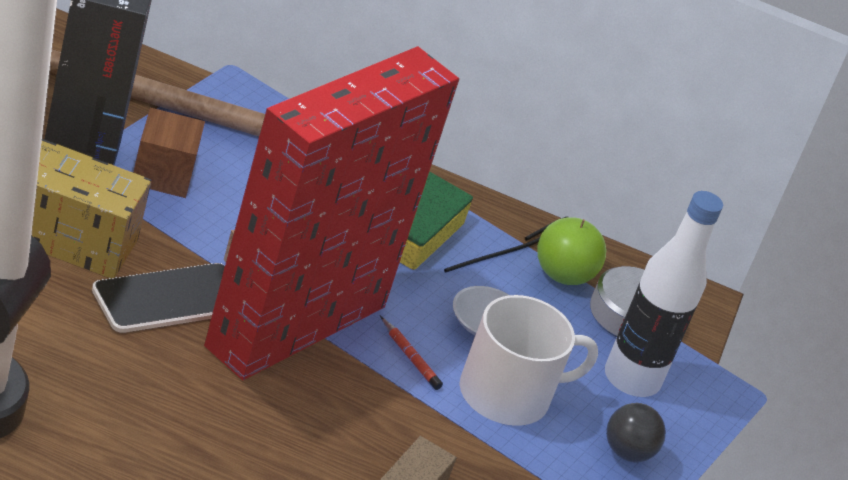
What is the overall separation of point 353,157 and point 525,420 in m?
0.332

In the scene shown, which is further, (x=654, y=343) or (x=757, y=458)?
(x=757, y=458)

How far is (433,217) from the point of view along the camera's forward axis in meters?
2.378

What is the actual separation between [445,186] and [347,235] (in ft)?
0.937

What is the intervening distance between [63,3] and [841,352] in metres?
1.317

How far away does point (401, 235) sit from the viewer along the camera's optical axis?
2.240 m

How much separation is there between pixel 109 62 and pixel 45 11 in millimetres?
467

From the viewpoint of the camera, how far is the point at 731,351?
3.473 m

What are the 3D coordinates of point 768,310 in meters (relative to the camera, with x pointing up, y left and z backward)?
(-0.108, -0.529, -3.571)

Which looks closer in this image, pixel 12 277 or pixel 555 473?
pixel 12 277

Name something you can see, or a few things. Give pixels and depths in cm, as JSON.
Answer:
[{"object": "cube", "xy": [168, 151], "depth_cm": 232.7}, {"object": "pen", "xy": [413, 355], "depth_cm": 225.4}]

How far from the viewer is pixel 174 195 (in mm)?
2361

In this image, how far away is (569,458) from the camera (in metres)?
2.213

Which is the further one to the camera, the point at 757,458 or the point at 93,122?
the point at 757,458

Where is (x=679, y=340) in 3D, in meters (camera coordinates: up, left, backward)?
(-0.098, -0.250, -2.271)

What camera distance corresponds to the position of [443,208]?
7.851ft

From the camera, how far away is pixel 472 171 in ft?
9.625

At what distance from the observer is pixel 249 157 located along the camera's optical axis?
2439mm
